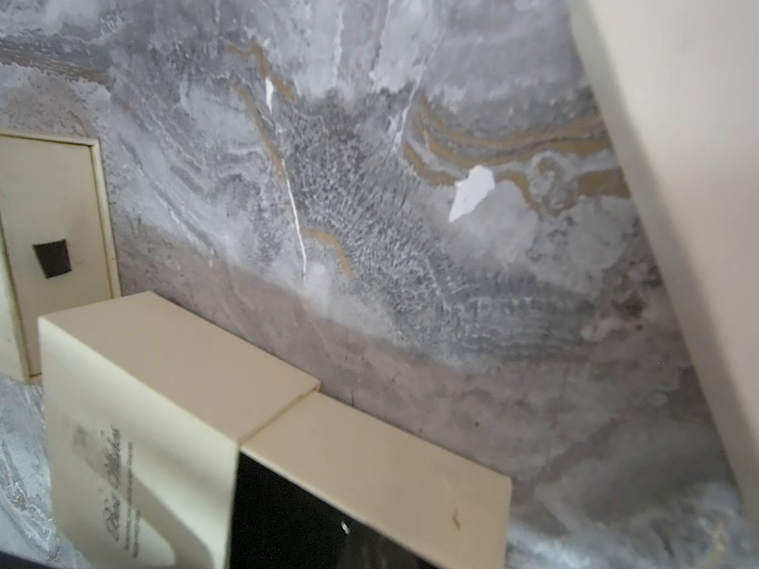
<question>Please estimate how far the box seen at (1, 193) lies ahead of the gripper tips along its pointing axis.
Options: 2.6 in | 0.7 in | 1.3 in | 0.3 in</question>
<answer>2.6 in</answer>
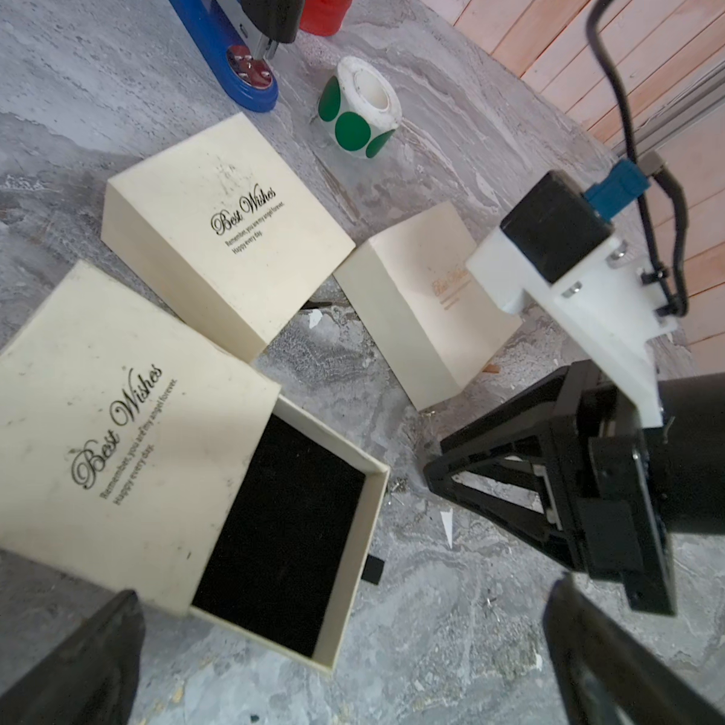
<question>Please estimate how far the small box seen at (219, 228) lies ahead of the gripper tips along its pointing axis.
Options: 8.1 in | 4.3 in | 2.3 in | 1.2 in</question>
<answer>4.3 in</answer>
